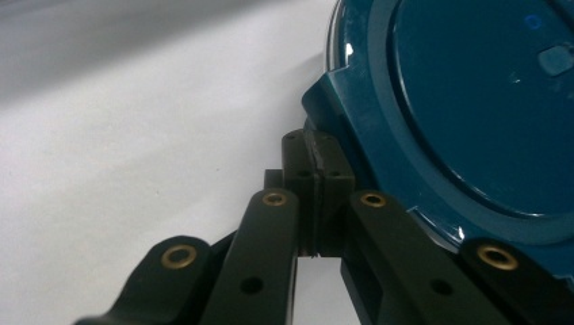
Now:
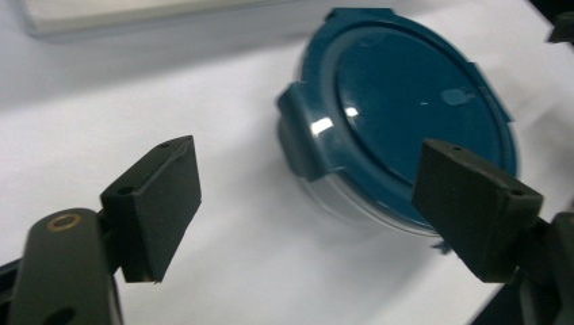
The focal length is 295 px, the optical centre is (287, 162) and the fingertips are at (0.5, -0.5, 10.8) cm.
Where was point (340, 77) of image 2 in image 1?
[397, 54]
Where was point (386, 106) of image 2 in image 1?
[465, 94]
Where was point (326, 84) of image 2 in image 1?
[379, 67]
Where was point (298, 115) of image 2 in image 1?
[342, 125]
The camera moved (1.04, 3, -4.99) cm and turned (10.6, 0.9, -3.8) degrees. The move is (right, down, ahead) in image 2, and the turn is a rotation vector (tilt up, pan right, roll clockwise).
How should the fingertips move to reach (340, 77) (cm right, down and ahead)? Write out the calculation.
Same point in image 1: (397, 54)
Lens distortion: small
Corrected for the turn = (397, 54) rotated by (-10.6, -0.9, 3.8) degrees = (392, 120)
Disparity in x = 392 - 340 = 52 px
Pixels from centre = 392 - 287 = 105 px
Depth = (focal length * move right - pixels from centre * move ahead) / disparity = (295 * 1.04 - 105 * (-4.99)) / 52 = (306.8 - (-523.95)) / 52 = 830.75 / 52 = 16.0 cm
Right of the camera = (x - centre x) * depth / focal length = (340 - 287) * 16.0 / 295 = 2.9 cm
Down from the camera = (y - centre y) * depth / focal length = (77 - 162) * 16.0 / 295 = -4.6 cm
From the fingertips = (right, down, depth) - fingertips = (2.9, -4.6, 16.0) - (0.5, -0.5, 10.8) = (2.4, -4.1, 5.2) cm
If I closed now, would that point be between the fingertips? no
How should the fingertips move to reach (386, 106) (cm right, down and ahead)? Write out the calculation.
Same point in image 1: (465, 94)
Lens distortion: small
Corrected for the turn = (465, 94) rotated by (-10.6, -0.9, 3.8) degrees = (457, 161)
Disparity in x = 457 - 386 = 71 px
Pixels from centre = 457 - 287 = 170 px
Depth = (focal length * move right - pixels from centre * move ahead) / disparity = (295 * 1.04 - 170 * (-4.99)) / 71 = (306.8 - (-848.3)) / 71 = 1155.1 / 71 = 16.3 cm
Right of the camera = (x - centre x) * depth / focal length = (386 - 287) * 16.3 / 295 = 5.5 cm
Down from the camera = (y - centre y) * depth / focal length = (106 - 162) * 16.3 / 295 = -3.1 cm
From the fingertips = (right, down, depth) - fingertips = (5.5, -3.1, 16.3) - (0.5, -0.5, 10.8) = (5.0, -2.6, 5.5) cm
If I closed now, would that point be between the fingertips? no
